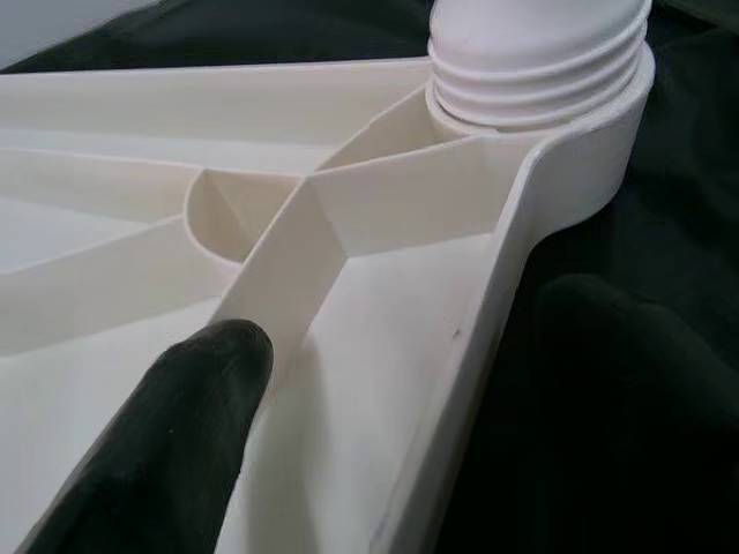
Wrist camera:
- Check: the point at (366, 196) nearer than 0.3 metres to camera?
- Yes.
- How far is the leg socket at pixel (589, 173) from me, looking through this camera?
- 0.114 metres.
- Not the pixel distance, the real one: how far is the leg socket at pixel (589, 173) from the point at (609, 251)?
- 0.024 metres.
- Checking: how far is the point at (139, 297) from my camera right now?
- 0.156 metres.
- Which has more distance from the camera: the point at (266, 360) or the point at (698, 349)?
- The point at (266, 360).
